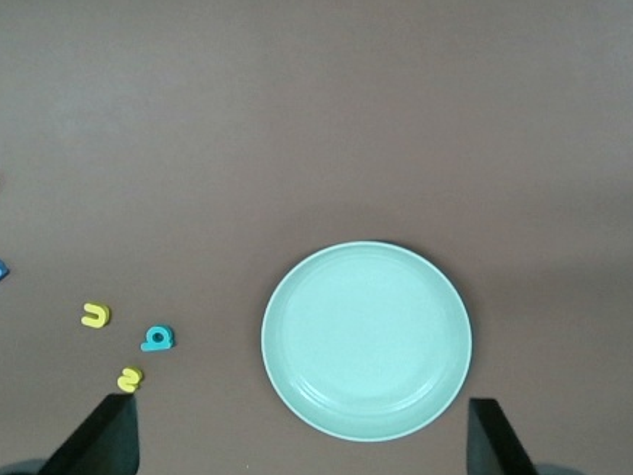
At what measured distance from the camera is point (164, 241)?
562 millimetres

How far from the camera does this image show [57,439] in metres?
0.622

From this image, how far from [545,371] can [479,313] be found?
0.086m

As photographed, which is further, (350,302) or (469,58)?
(350,302)

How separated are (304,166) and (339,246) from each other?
83mm

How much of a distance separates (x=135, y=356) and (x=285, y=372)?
0.518 feet

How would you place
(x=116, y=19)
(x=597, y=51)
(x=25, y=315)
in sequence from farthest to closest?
(x=25, y=315) → (x=116, y=19) → (x=597, y=51)

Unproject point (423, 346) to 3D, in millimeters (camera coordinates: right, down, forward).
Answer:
(103, 105, 546)

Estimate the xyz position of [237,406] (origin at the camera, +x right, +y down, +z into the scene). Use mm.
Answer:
(-80, 171, 588)

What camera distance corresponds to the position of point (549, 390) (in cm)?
54.2

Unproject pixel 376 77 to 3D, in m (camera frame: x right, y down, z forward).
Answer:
(0.055, -0.146, 0.505)

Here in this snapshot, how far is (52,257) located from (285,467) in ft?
1.046

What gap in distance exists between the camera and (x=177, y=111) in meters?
0.534

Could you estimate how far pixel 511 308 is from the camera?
531 mm

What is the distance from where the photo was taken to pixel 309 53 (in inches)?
20.00

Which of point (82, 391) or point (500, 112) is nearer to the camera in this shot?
point (500, 112)

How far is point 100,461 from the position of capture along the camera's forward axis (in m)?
0.133

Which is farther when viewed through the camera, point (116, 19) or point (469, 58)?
point (116, 19)

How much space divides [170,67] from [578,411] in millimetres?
513

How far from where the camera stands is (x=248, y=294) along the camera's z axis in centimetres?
56.2

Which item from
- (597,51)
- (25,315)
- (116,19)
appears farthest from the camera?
(25,315)

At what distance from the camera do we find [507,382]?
546 mm

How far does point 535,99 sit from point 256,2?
269 mm
